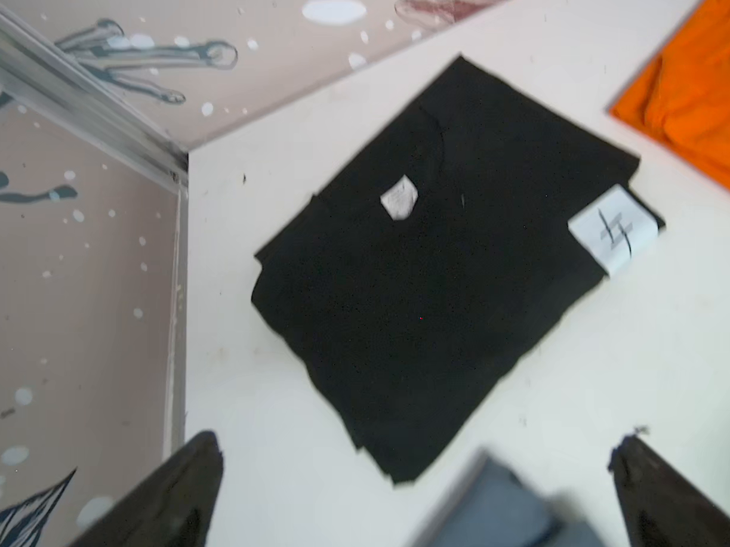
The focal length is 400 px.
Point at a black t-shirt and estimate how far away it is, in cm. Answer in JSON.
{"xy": [409, 308], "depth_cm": 31.1}
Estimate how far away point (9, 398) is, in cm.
30.1
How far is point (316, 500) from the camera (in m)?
0.289
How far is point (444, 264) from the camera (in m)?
0.318
